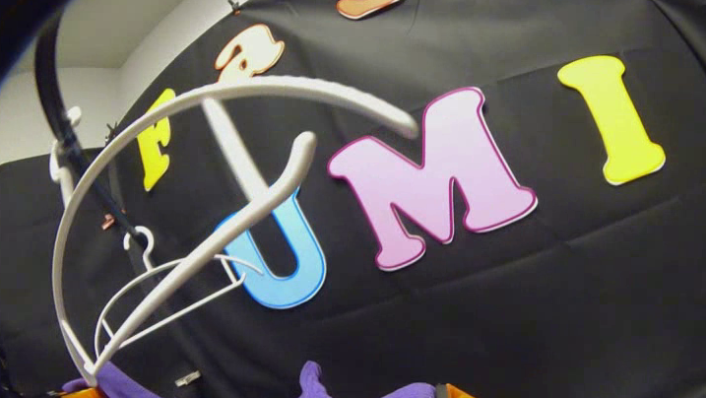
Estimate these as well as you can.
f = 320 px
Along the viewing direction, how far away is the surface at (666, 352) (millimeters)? 363
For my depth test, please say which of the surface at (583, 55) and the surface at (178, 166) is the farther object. surface at (178, 166)
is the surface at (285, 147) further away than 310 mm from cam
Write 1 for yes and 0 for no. 1
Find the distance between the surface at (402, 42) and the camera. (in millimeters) 601
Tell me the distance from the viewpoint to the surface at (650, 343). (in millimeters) 381
